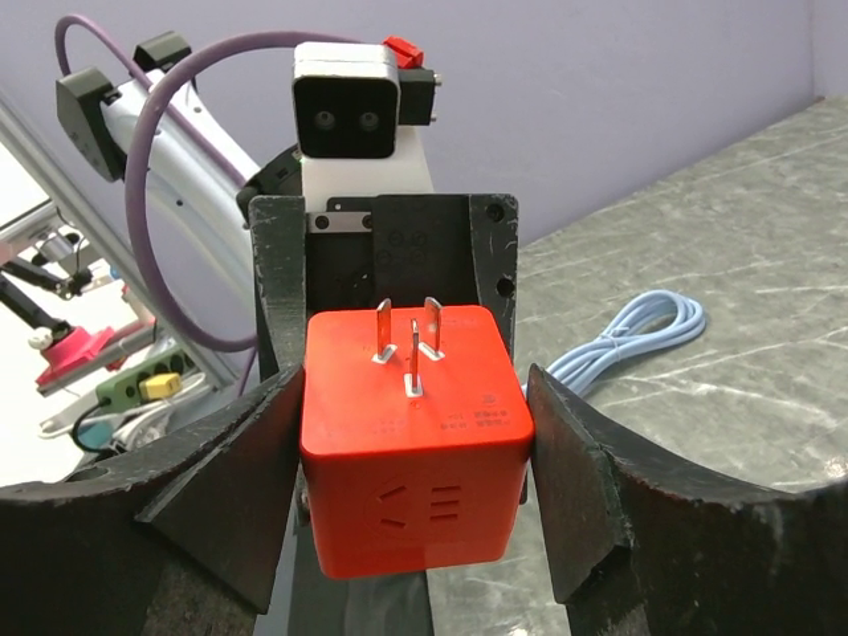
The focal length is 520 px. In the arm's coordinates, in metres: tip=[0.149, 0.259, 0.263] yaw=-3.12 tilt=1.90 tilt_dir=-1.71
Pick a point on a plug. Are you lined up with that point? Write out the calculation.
Plug: at (416, 431)
Spot straight below the gripper: (415, 380)
Error right in the picture ≈ 0.002 m
Error up in the picture ≈ -0.023 m
Picture right, in the arm's axes = (cos(yaw), sin(yaw)) = (cos(-3.12), sin(-3.12)) = (-1.000, -0.022)
Picture up, in the arm's axes = (-sin(yaw), cos(yaw)) = (0.022, -1.000)
Move = error right * picture right + error up * picture up = 0.002 * (-1.000, -0.022) + (-0.023) * (0.022, -1.000) = (-0.003, 0.023) m
New position = tip + move = (0.149, 0.259) + (-0.003, 0.023) = (0.146, 0.282) m
Length of the move = sqrt((-0.003)^2 + 0.023^2) = 0.023 m
Lined up (within 0.02 m)? 0.023 >= 0.02, so no
